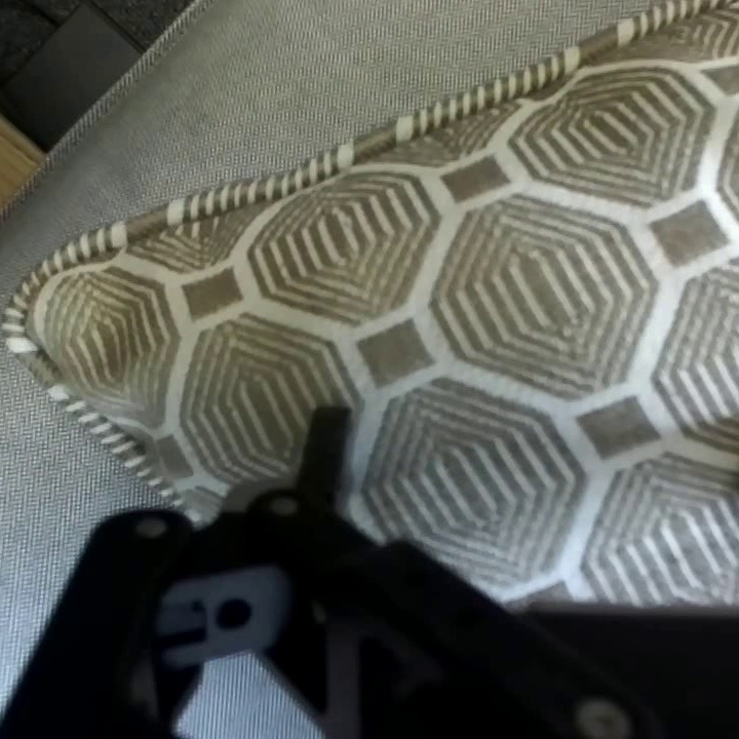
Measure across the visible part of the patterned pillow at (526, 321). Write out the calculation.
Physical span ≈ 12.8 cm
Endpoints: (526, 69), (526, 597)
Span in pixels = 597 - 69 = 528 px
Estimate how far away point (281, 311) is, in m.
0.174
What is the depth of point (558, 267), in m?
0.165
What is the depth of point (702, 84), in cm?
17.3
